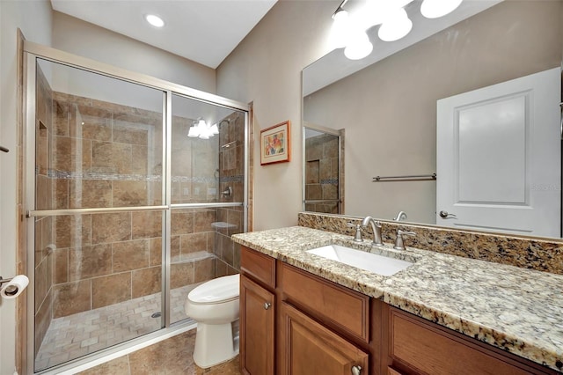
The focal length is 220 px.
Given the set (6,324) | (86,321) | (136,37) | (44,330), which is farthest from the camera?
(136,37)

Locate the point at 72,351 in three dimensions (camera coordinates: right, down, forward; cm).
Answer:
(-151, 118, 158)

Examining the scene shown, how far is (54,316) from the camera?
176 centimetres

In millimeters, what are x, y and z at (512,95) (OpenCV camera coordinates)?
(883, -352, 840)

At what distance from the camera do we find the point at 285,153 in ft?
5.82

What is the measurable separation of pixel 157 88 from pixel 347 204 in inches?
70.8

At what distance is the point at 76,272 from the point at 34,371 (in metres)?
0.70

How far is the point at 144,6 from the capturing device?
1867mm

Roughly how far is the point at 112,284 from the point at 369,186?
2.49 meters

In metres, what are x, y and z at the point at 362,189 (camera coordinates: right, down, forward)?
(0.49, 0.01, 1.33)

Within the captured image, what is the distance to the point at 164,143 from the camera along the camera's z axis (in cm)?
193

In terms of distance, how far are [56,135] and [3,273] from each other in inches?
43.9

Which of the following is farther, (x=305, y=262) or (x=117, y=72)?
(x=117, y=72)

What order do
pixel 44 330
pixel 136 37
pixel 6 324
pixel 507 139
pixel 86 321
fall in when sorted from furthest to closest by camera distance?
1. pixel 136 37
2. pixel 86 321
3. pixel 44 330
4. pixel 6 324
5. pixel 507 139

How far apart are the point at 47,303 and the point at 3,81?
152 centimetres

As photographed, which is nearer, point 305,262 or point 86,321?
point 305,262

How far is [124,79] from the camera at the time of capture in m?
1.70

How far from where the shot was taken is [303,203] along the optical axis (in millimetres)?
1684

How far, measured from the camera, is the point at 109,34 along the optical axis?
7.18 ft

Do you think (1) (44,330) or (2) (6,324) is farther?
(1) (44,330)

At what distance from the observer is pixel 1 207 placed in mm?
1053

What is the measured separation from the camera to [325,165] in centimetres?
155

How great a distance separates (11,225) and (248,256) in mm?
1281
